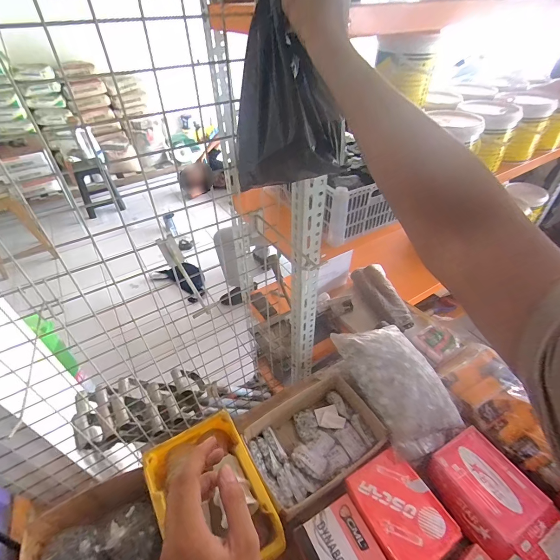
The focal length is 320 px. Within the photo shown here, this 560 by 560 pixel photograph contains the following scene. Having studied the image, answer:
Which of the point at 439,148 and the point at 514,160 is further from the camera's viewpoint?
the point at 514,160

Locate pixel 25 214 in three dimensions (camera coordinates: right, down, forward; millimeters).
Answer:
(-1859, -480, 2301)

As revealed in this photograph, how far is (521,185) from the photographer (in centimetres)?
146.1

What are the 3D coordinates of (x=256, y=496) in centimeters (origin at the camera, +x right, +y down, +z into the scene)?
(-4.7, 42.4, 61.8)

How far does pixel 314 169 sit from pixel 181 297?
2050 millimetres

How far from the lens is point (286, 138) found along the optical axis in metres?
0.405

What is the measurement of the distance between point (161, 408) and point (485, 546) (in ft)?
2.808

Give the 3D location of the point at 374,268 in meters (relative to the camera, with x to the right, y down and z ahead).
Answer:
(0.366, -0.044, 1.226)

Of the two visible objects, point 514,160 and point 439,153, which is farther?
point 514,160

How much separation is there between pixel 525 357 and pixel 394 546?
1.921ft

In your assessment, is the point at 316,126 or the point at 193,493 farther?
the point at 316,126

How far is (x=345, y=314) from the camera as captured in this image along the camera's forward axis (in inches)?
45.12

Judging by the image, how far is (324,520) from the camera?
24.77 inches

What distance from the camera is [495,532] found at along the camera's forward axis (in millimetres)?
604

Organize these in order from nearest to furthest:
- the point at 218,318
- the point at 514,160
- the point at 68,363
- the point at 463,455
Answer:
the point at 463,455
the point at 68,363
the point at 514,160
the point at 218,318

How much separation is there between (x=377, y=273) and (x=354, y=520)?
31.37 inches

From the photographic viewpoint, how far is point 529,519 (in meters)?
0.612

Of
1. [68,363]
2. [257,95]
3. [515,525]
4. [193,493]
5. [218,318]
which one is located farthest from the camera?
[218,318]

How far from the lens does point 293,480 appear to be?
27.49 inches

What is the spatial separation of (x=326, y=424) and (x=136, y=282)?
187.7 cm

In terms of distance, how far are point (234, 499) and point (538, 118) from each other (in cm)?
132.9

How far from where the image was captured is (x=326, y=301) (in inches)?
44.03

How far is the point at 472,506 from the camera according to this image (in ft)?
2.097
